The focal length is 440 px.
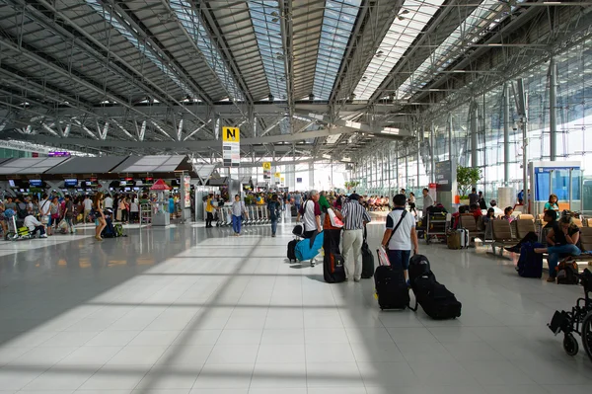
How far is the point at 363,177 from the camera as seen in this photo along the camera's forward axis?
69.4m

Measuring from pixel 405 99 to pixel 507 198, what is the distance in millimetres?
11596

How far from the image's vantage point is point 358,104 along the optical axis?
34500 mm

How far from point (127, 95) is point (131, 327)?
29095 millimetres

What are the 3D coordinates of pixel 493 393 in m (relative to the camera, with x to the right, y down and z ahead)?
(1.57, 1.55, 3.52)

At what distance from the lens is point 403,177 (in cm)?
4462

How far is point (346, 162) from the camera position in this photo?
76562 mm

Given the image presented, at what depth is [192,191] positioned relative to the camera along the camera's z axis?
102 feet

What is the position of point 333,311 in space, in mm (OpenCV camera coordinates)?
(503, 1556, 6039)

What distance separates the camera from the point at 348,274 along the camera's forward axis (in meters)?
8.38

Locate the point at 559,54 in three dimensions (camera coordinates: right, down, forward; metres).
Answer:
(10.65, -5.73, 17.92)

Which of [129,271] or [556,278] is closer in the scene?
[556,278]

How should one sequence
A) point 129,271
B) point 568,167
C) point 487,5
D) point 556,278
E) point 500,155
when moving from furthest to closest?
point 500,155, point 487,5, point 568,167, point 129,271, point 556,278

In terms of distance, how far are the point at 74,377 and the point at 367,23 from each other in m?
17.0

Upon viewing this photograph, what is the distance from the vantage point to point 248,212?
76.4 ft

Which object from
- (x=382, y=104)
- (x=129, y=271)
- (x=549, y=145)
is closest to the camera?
(x=129, y=271)

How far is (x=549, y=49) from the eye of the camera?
17.7m

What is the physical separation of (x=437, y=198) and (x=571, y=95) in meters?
6.82

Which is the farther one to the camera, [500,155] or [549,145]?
[500,155]

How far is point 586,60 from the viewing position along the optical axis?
1722 centimetres

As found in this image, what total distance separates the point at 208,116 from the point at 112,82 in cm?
820

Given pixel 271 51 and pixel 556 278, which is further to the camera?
pixel 271 51

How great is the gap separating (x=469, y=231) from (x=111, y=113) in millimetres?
29363
